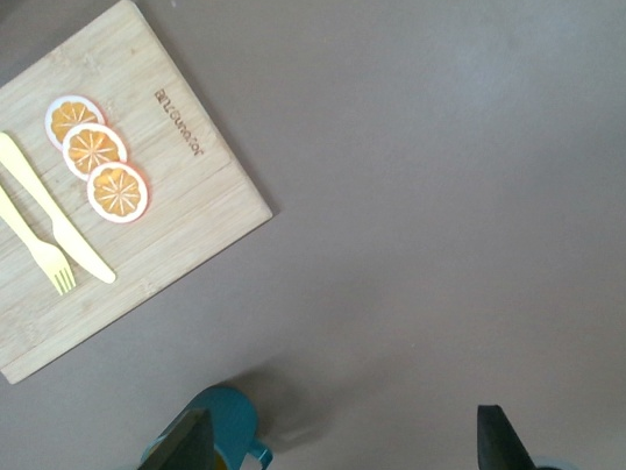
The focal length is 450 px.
1. How deep is the cup relative to the fingertips, in the gripper's pointing direction (inches)?
10.2 inches
2. Does the cup sit on the left-hand side of the gripper in this picture?
yes
